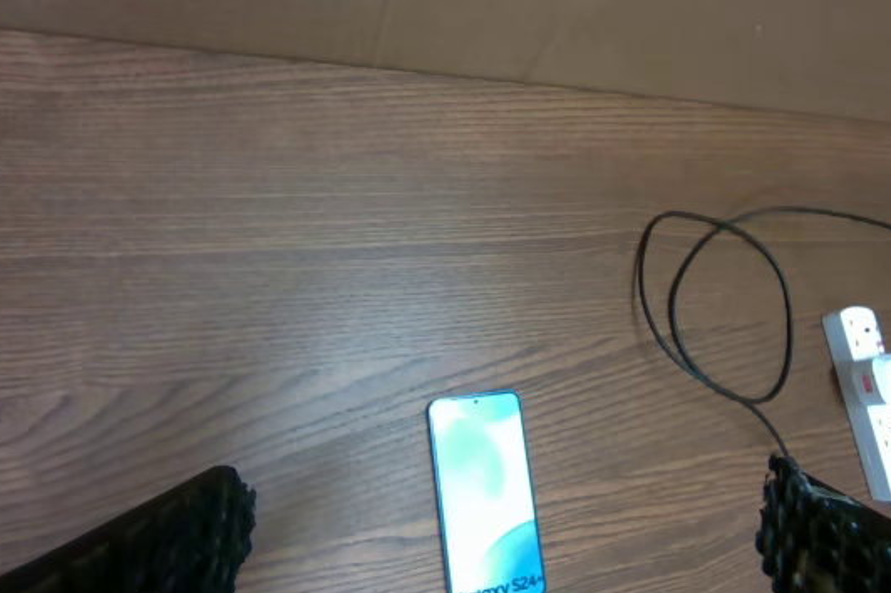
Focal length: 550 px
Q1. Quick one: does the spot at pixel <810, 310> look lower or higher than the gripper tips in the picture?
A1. higher

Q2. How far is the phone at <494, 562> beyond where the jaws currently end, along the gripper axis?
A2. 8.2 inches

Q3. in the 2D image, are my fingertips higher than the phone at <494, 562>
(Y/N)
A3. Y

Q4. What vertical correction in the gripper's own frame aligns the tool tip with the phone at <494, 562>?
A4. down: 11.1 inches

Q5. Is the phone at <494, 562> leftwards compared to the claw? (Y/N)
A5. Y

